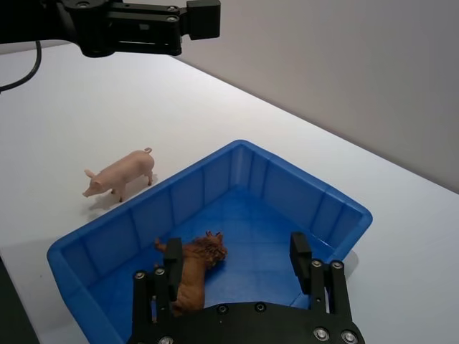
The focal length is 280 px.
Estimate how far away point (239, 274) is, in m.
0.291
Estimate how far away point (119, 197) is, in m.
0.365
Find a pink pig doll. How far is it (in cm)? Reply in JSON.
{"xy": [120, 174], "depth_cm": 34.0}
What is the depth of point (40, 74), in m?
0.624
